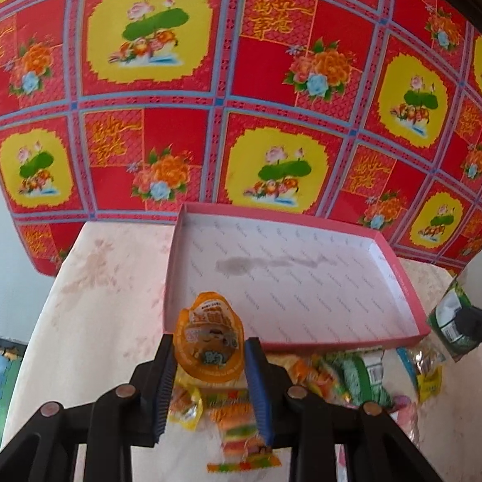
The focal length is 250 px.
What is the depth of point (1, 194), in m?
0.261
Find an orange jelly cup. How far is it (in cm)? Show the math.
Position in the image: (211, 341)
Edges: (209, 292), (209, 385)
Size in the image = 385 - 292 = 93 px
True size ≈ 4.5 cm
Distance from the camera = focal length * true size / size in the image = 250 * 4.5 / 93 = 12.1 cm
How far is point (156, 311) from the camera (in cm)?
22.3
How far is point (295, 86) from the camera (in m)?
0.183
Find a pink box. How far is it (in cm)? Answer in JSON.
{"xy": [402, 285], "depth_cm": 25.2}
